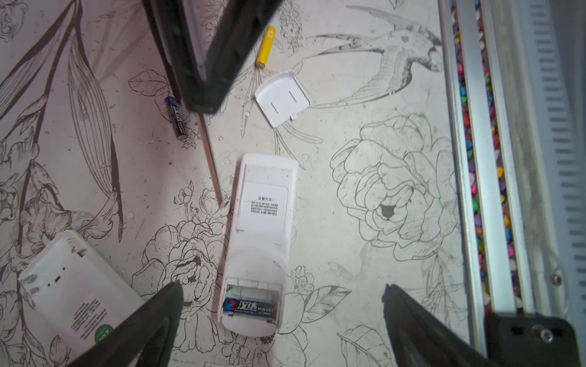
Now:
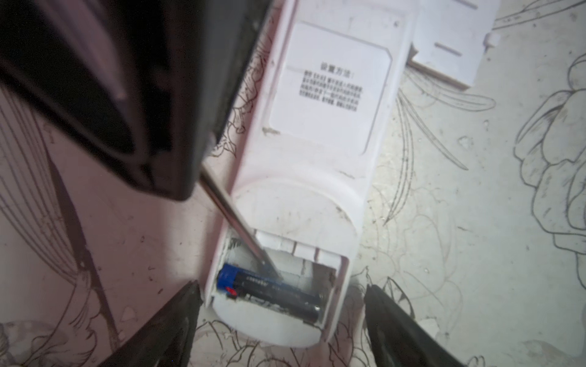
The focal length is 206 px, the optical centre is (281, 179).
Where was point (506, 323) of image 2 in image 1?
[318, 250]
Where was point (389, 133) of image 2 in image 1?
[269, 148]
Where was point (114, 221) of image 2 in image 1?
[132, 172]
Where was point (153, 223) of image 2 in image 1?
[150, 175]
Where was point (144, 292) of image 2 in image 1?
[139, 207]
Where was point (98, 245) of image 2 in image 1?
[122, 181]
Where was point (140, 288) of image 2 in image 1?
[137, 205]
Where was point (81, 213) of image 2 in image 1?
[118, 166]
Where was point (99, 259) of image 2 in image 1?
[122, 188]
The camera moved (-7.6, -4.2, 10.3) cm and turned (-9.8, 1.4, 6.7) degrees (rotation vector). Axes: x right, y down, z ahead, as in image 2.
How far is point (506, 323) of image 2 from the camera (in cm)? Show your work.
Match in image 1: (318, 250)
Lens distortion: small, but non-square pixels can throw off triangulation
Depth ≈ 10.3 cm
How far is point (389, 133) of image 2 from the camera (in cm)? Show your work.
Match in image 1: (269, 148)
Lens distortion: small
With the camera's turn undone = (269, 148) rotated by (9.8, -1.4, -6.7) degrees = (258, 113)
Disparity in x = 258 - 389 = -131 px
Pixels from centre = 258 - 281 = -23 px
Depth = (focal length × move right - pixels from centre × move ahead) / disparity = (206 × (-7.6) - (-23) × 10.3) / (-131) = (-1565.6 - (-236.9)) / (-131) = -1328.7 / (-131) = 10.1 cm
